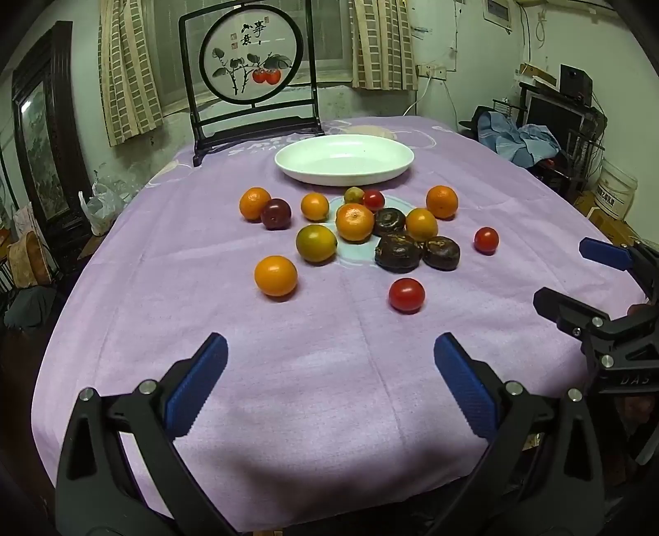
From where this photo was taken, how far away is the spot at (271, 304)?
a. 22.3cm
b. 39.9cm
a. 22.3cm
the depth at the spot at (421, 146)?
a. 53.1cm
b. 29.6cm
a. 53.1cm
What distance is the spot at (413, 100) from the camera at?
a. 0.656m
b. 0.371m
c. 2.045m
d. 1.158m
d. 1.158m
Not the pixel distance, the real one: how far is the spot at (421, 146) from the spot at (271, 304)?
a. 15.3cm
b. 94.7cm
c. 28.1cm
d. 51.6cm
d. 51.6cm
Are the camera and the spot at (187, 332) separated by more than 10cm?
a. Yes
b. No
a. Yes
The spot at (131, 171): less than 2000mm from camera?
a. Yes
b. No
a. Yes
